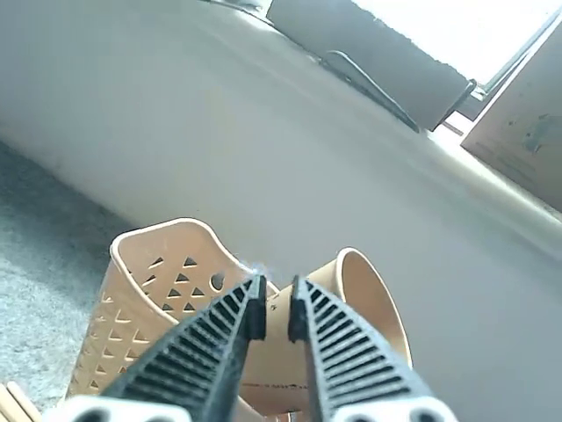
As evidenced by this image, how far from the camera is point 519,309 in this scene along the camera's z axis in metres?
0.41

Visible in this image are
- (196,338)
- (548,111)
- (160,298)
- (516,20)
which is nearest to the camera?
(196,338)

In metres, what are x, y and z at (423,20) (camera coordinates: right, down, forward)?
(0.228, -0.328, 0.683)

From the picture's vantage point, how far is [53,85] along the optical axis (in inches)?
17.40

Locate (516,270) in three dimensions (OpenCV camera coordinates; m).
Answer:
(0.225, 0.059, 0.396)

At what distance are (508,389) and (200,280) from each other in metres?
0.39

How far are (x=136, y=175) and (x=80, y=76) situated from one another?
11.8 cm

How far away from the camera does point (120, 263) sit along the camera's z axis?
0.683 feet

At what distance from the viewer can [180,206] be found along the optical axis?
0.46 m

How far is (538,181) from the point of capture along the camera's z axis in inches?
15.63

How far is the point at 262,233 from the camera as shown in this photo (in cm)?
44.9

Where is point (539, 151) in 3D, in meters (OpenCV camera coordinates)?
(0.245, -0.059, 0.392)

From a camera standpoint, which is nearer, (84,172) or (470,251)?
(470,251)

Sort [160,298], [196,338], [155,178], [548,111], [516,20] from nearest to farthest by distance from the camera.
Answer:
[196,338] → [160,298] → [548,111] → [155,178] → [516,20]

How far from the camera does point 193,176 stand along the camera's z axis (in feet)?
1.45

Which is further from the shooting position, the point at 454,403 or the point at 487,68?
the point at 487,68

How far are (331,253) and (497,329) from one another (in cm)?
19.4

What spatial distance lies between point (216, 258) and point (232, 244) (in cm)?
19.4

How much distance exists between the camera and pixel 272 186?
0.42 m

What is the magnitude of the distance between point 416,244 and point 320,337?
33.7 cm

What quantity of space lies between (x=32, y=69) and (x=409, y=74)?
15.87 inches

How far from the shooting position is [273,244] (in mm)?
452

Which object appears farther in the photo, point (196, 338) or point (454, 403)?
point (454, 403)
